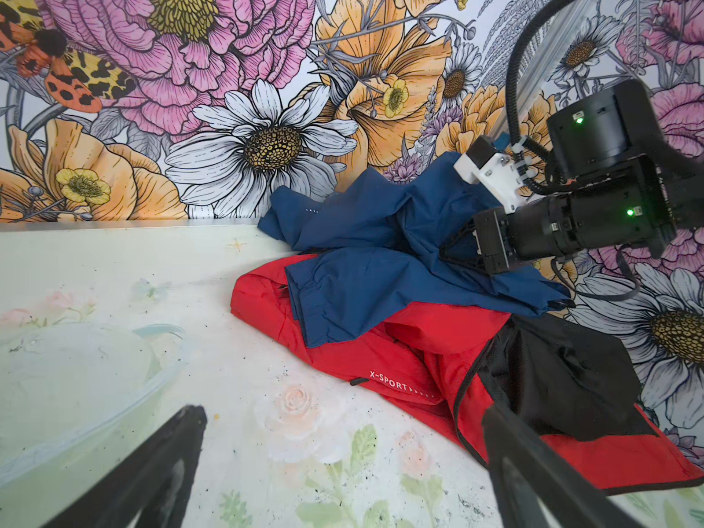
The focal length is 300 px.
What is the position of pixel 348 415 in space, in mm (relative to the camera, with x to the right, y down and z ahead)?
(-5, 172, 366)

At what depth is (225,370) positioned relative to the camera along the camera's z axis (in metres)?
0.355

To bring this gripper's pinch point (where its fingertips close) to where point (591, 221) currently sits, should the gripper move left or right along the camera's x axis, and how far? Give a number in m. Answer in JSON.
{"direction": "right", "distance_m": 0.207}

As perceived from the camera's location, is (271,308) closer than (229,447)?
No

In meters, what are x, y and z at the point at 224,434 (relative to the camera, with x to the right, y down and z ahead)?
(-0.133, 0.166, 0.310)

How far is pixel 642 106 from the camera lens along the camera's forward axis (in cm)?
21.8

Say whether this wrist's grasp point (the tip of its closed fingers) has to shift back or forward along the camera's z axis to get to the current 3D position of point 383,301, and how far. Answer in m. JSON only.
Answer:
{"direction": "forward", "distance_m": 0.252}

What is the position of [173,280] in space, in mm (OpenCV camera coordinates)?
(-255, 22, 416)

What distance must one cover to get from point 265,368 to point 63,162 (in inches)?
15.35

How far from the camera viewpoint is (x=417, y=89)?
582mm

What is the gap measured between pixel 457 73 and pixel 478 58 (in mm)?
51

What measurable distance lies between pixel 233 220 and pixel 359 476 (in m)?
0.449

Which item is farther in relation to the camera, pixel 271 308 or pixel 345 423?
pixel 271 308

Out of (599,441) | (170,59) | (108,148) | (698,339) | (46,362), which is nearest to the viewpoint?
(46,362)

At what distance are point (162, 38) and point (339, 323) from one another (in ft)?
1.328

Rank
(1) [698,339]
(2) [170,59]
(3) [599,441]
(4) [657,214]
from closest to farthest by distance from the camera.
1. (4) [657,214]
2. (2) [170,59]
3. (3) [599,441]
4. (1) [698,339]

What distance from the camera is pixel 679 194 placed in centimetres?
21.9

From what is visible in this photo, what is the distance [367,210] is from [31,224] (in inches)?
19.36

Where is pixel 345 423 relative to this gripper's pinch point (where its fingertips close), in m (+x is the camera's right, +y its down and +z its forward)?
(-0.005, 0.129, 0.264)

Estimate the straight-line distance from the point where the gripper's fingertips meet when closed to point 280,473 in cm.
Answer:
26.5

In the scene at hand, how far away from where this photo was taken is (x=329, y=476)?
31.5 cm

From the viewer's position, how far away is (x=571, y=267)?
0.674m

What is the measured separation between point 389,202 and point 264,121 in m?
0.264

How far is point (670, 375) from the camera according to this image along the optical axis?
1.848ft

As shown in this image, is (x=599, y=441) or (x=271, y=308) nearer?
(x=271, y=308)

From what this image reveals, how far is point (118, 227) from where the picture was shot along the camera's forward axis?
464mm

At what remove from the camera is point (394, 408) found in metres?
0.392
